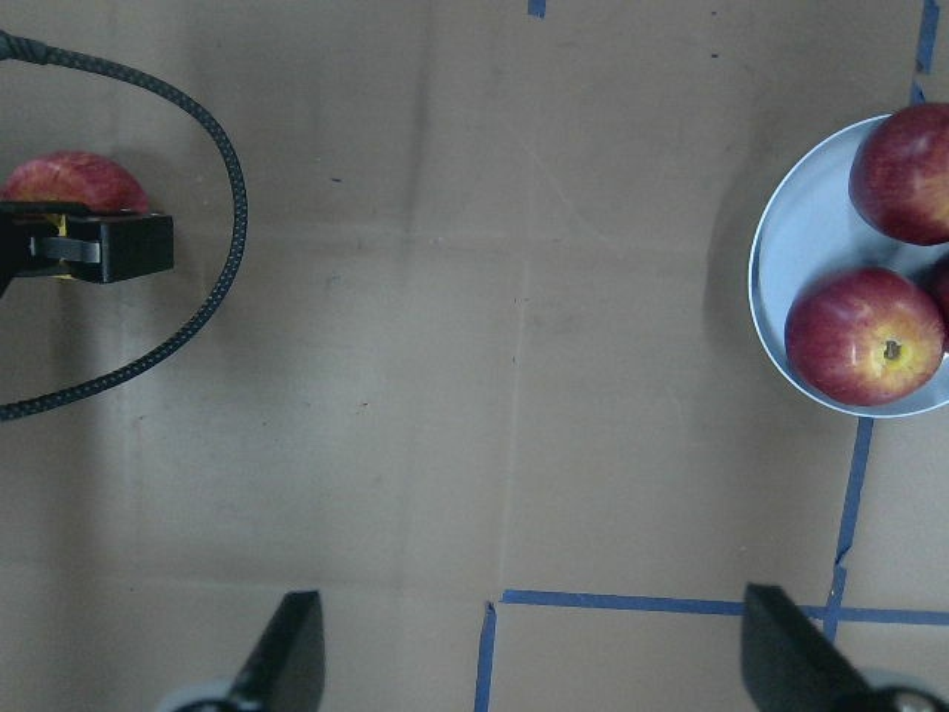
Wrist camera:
Input: Taking the point where the gripper's fingers meet when closed as the origin, give the x, y, z location of the apple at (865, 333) in mm along the camera axes, x right, y down, z forward.
Output: [197, -71, 210]
